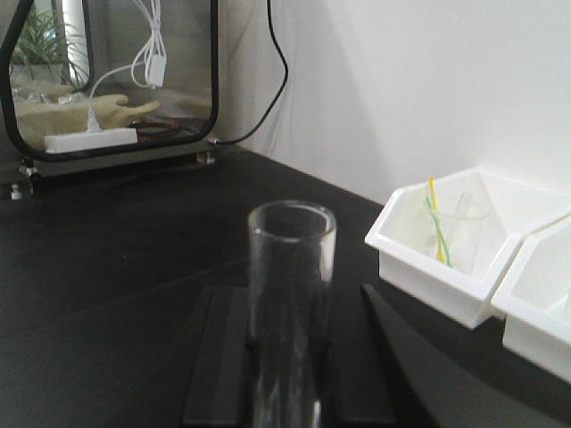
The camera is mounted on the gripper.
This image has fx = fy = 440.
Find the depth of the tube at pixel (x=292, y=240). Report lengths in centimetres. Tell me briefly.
The tube at pixel (x=292, y=240) has a depth from the camera of 9.8 centimetres.
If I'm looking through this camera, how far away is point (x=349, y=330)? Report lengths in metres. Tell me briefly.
Point (x=349, y=330) sits 0.093 metres from the camera.
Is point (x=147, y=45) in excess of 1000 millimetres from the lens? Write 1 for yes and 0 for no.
0
